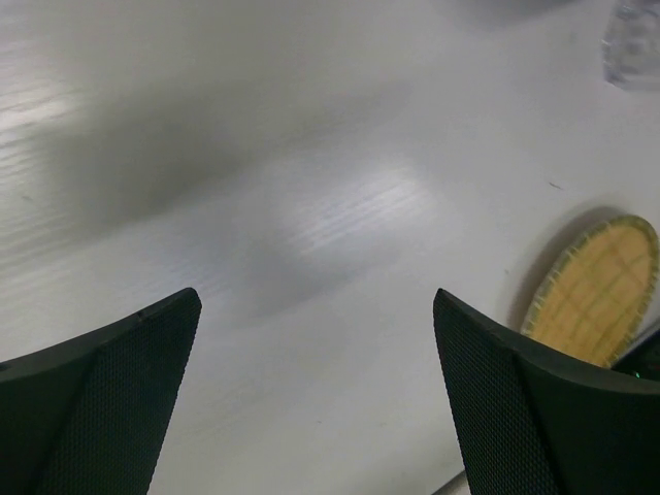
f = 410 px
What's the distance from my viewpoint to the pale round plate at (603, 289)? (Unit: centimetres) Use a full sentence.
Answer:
The pale round plate at (603, 289) sits 36.4 cm from the camera.
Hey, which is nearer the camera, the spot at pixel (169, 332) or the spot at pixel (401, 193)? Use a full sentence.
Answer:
Between the spot at pixel (169, 332) and the spot at pixel (401, 193), the one that comes first in depth is the spot at pixel (169, 332).
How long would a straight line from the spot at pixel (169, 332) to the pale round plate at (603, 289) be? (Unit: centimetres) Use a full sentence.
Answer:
A string stretched from the spot at pixel (169, 332) to the pale round plate at (603, 289) would measure 38.3 cm.
